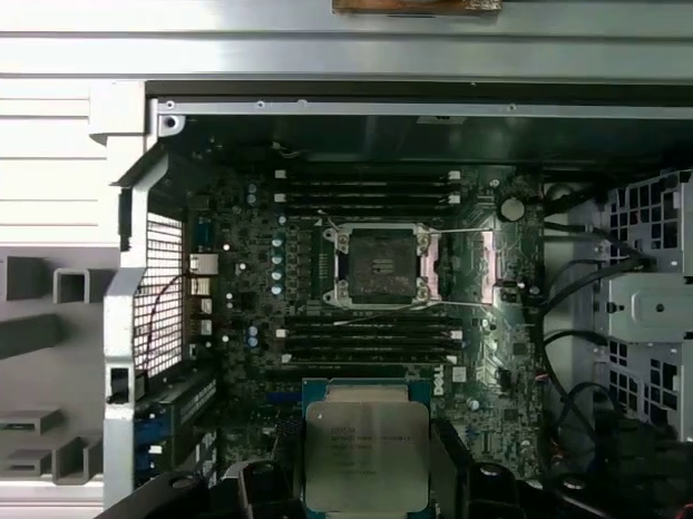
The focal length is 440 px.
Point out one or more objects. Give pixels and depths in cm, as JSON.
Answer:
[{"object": "open socket", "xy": [381, 265], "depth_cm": 38.7}, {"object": "cpu", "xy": [364, 450], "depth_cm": 15.0}]

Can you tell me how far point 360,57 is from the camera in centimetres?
41.4

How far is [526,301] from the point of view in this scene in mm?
390

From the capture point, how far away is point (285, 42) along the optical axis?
41.4 cm

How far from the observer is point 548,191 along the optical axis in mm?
410

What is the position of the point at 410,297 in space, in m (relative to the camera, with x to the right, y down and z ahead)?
(0.056, 0.033, 0.386)

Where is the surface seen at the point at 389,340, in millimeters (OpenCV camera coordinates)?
(37, 70, 386)

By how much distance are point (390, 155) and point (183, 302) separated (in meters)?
0.21

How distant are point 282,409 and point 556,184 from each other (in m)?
0.32

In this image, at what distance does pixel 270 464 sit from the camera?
111 mm

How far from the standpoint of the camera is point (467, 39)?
415mm

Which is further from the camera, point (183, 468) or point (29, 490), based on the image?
point (29, 490)

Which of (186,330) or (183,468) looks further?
(186,330)

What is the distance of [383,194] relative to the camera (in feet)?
1.27

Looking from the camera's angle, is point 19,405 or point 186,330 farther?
point 19,405

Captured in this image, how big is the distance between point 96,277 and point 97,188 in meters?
0.09

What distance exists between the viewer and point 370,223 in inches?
15.25

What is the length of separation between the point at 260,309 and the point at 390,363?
124mm
